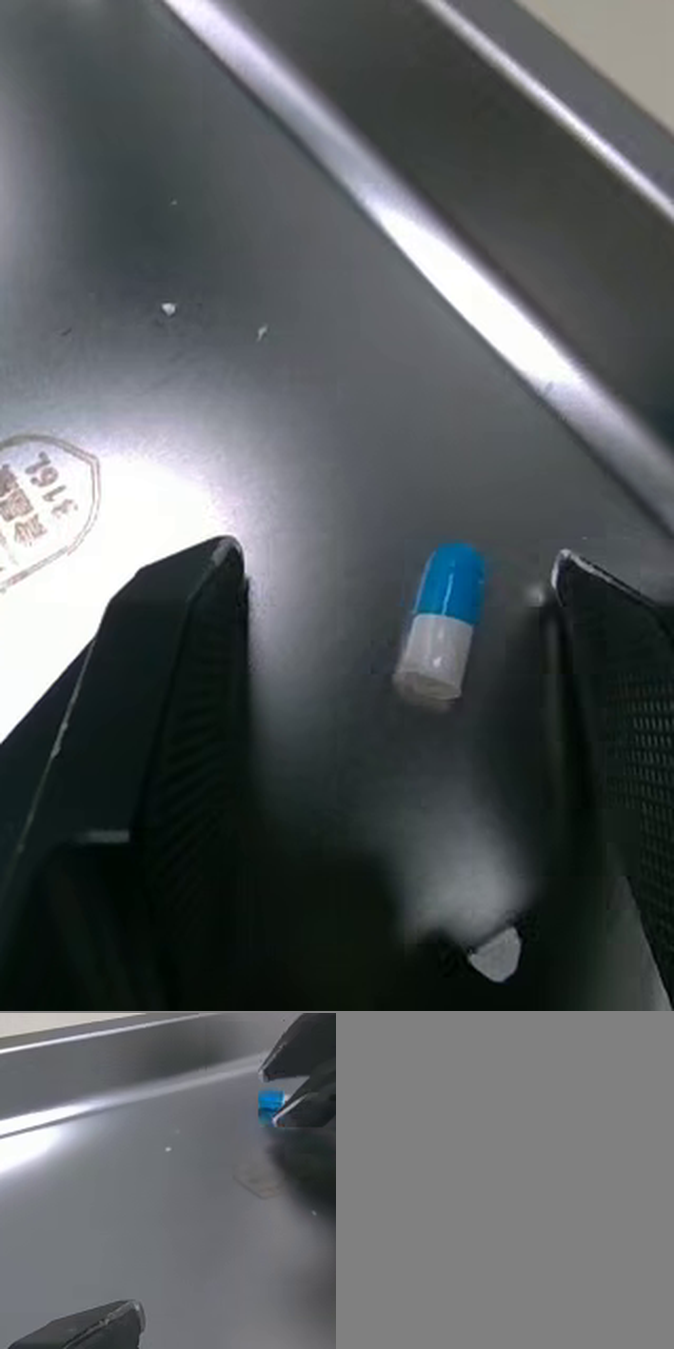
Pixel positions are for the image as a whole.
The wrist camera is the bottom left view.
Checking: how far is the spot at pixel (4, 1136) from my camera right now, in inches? Depth: 9.7 inches.
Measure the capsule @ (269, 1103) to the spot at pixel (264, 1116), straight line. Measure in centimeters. I get 0.8 centimeters.
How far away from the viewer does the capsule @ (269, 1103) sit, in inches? The depth is 10.8 inches.
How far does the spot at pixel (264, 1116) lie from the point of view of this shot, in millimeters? Its depth is about 271 millimeters.
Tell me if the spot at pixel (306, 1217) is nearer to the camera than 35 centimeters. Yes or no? Yes
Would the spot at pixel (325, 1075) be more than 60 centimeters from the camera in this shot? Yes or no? No
